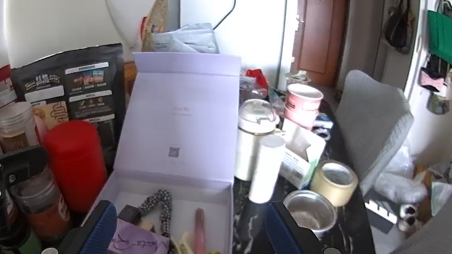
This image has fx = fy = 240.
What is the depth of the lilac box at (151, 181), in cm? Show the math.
Physical size: about 22.7 cm
Edges: (108, 179), (232, 187)
Size in the image = sqrt((232 - 108)^2 + (187 - 179)^2) = 124 px
Depth = focal length * physical size / size in the image = 240 * 22.7 / 124 = 43.9 cm
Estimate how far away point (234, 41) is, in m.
0.957
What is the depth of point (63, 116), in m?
0.427
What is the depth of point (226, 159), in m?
0.428
